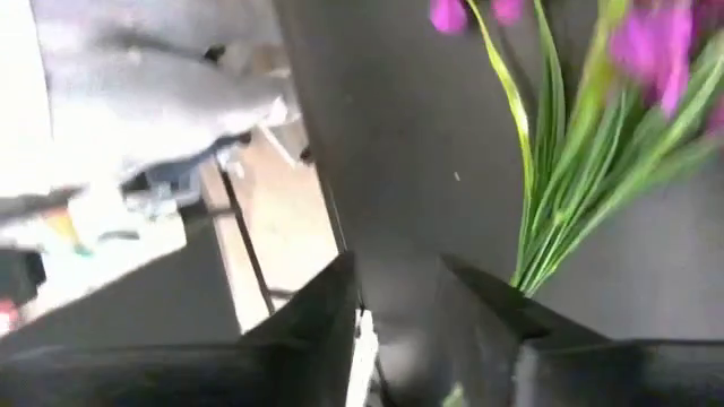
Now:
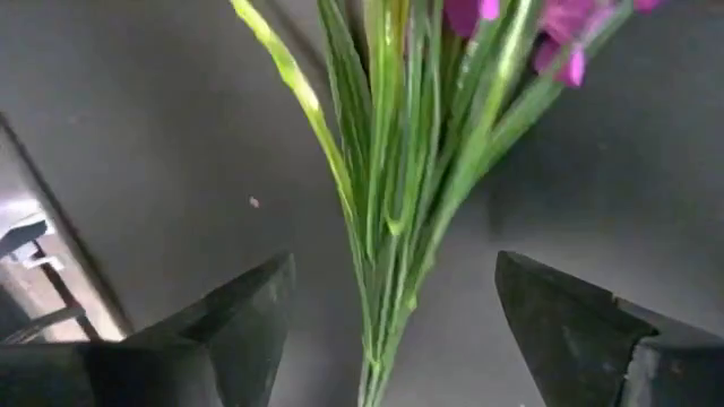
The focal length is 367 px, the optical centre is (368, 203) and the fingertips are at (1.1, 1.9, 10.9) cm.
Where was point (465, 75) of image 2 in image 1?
[642, 134]
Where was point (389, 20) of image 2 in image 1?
[593, 99]
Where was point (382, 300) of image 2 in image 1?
[533, 262]
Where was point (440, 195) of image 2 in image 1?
[596, 204]
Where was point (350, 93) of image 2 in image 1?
[550, 124]
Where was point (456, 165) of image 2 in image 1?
[615, 187]
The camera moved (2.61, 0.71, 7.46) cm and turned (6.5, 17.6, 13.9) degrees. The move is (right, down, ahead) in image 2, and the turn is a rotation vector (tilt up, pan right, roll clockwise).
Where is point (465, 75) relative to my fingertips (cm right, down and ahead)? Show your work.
Match in image 1: (642, 134)
Lens distortion: small
With the camera's turn undone = (642, 134) rotated by (-6.5, -17.6, -13.9) degrees = (478, 142)
Parallax in y = 142 - 75 = 67 px
Pixels from centre = 142 - 203 = -61 px
Depth = (focal length × move down - pixels from centre × move ahead) / parallax = (367 × 0.71 - (-61) × 7.46) / 67 = (260.57 - (-455.06)) / 67 = 715.63 / 67 = 10.7 cm
Right of the camera = (x - centre x) × depth / focal length = (465 - 368) × 10.7 / 367 = 2.8 cm
Down from the camera = (y - centre y) × depth / focal length = (75 - 203) × 10.7 / 367 = -3.7 cm
From the fingertips = (right, down, depth) - fingertips = (2.8, -3.7, 10.7) - (1.1, 1.9, 10.9) = (1.7, -5.6, -0.2) cm
Would the fingertips close on that exact spot? no
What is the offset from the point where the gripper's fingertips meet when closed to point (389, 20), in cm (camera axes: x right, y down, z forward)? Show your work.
Match in image 1: (593, 99)
Lens distortion: small
With the camera's turn undone = (593, 99) rotated by (-6.5, -17.6, -13.9) degrees = (434, 121)
Parallax in y = 121 - 20 = 101 px
Pixels from centre = 121 - 203 = -82 px
Depth = (focal length × move down - pixels from centre × move ahead) / parallax = (367 × 0.71 - (-82) × 7.46) / 101 = (260.57 - (-611.72)) / 101 = 872.29 / 101 = 8.6 cm
Right of the camera = (x - centre x) × depth / focal length = (389 - 368) × 8.6 / 367 = 0.5 cm
Down from the camera = (y - centre y) × depth / focal length = (20 - 203) × 8.6 / 367 = -4.3 cm
From the fingertips = (right, down, depth) - fingertips = (0.5, -4.3, 8.6) - (1.1, 1.9, 10.9) = (-0.6, -6.2, -2.3) cm
Would the fingertips close on that exact spot? no
